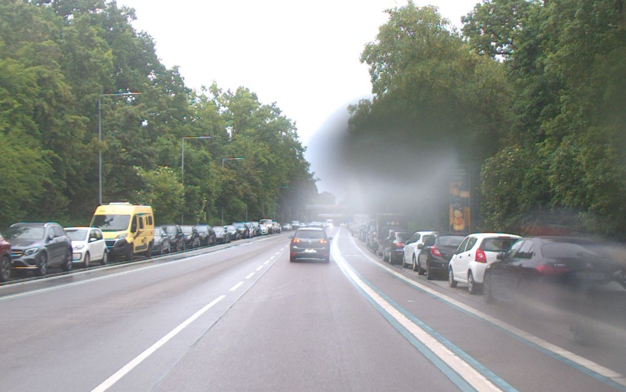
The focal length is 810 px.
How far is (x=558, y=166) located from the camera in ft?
98.1

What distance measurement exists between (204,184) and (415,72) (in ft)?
107

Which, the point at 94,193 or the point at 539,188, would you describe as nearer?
the point at 539,188

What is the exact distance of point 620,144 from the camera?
95.3 feet

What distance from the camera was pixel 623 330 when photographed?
1029 centimetres

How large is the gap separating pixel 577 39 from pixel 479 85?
15.5 meters

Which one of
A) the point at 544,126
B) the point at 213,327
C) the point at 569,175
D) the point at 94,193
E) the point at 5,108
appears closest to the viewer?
the point at 213,327

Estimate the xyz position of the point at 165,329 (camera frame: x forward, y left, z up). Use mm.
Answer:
(11960, 2178, -1887)

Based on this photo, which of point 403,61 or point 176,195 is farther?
point 176,195

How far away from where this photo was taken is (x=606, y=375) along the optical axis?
8.86m

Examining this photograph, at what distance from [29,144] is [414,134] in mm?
18581

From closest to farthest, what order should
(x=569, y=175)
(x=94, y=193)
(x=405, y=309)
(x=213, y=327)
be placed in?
(x=213, y=327) < (x=405, y=309) < (x=569, y=175) < (x=94, y=193)

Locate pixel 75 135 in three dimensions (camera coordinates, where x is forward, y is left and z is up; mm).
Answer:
(37826, 11050, 2652)

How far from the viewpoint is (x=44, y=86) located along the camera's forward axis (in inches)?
1485

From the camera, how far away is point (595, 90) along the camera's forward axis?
2739 cm

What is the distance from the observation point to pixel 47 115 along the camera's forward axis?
122ft

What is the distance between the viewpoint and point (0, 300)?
17146 millimetres

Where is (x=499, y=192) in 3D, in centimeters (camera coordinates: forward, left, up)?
(5035, -1157, 18)

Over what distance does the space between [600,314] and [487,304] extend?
6.12 m

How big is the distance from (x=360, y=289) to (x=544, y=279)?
6.89 meters

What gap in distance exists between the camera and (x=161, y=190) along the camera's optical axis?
59127 mm

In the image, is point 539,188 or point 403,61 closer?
point 539,188

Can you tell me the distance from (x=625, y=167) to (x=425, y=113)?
1808 cm
